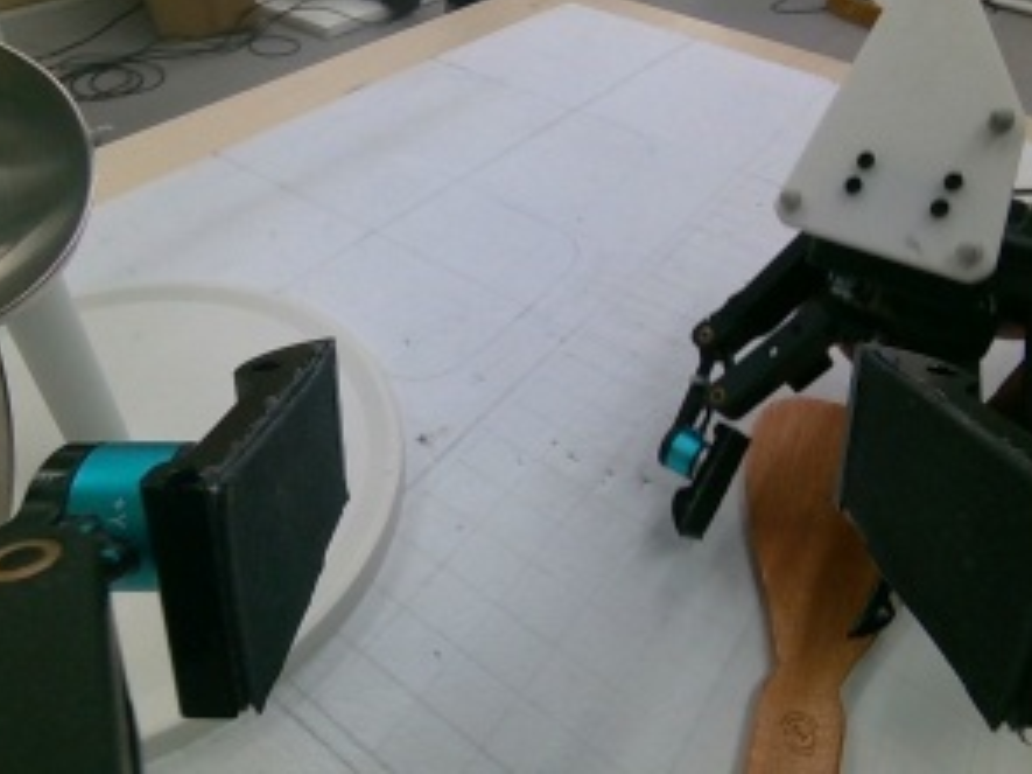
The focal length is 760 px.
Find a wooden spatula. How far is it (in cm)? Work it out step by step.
Position in the image: (820, 572)
Edges: (761, 587), (873, 585)
Size in pixels = sqrt((873 - 761)^2 + (587 - 585)^2) = 112 px
Real size ≈ 3.9 cm
Depth = focal length * real size / size in pixels = 760 * 3.9 / 112 = 26.5 cm
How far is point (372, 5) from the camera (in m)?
2.367
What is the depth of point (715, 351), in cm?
26.5
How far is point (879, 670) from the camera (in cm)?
24.4
